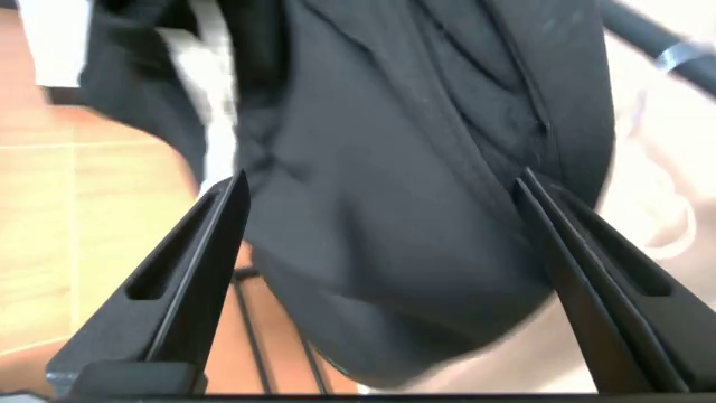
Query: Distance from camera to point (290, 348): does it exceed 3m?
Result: No
